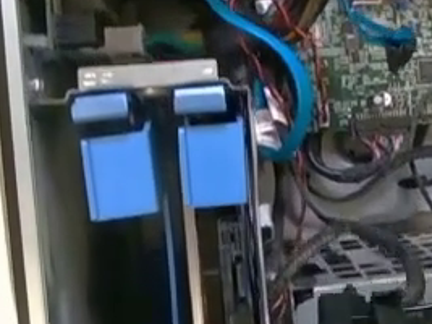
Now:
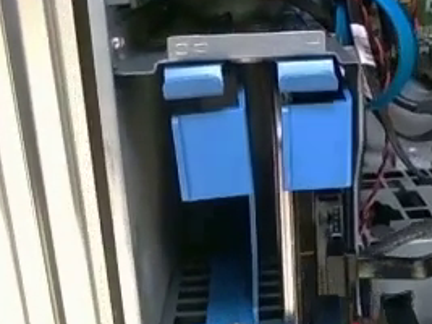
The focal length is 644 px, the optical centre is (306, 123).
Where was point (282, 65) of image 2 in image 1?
[179, 91]
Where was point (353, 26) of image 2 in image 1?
[266, 90]
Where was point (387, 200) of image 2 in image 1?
[313, 259]
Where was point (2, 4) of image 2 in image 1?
out of view
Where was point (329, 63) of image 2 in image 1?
[220, 89]
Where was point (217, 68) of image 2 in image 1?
[122, 97]
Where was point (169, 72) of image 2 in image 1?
[79, 100]
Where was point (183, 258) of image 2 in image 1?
out of view
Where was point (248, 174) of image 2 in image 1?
[153, 193]
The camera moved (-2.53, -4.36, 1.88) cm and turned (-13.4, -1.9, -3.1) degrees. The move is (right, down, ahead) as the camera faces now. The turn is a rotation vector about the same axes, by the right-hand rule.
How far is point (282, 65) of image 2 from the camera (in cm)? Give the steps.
Match in image 1: (179, 91)
Lens distortion: small
Without the rotation = (179, 91) rotated by (13.4, 1.9, 3.1) degrees = (203, -71)
Shift in y = -71 - 65 = -136 px
Pixels from centre = -71 - 123 = -194 px
Depth = (focal length · move down - pixels from centre · move ahead) / shift = (644 · (-4.36) - (-194) · 1.88) / (-136) = (-2807.84 - (-364.72)) / (-136) = -2443.12 / (-136) = 18.0 cm
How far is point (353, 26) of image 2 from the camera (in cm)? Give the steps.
Match in image 1: (266, 90)
Lens distortion: small
Without the rotation = (266, 90) rotated by (13.4, 1.9, 3.1) degrees = (292, -67)
Shift in y = -67 - 26 = -93 px
Pixels from centre = -67 - 123 = -190 px
Depth = (focal length · move down - pixels from centre · move ahead) / shift = (644 · (-4.36) - (-190) · 1.88) / (-93) = (-2807.84 - (-357.2)) / (-93) = -2450.64 / (-93) = 26.4 cm
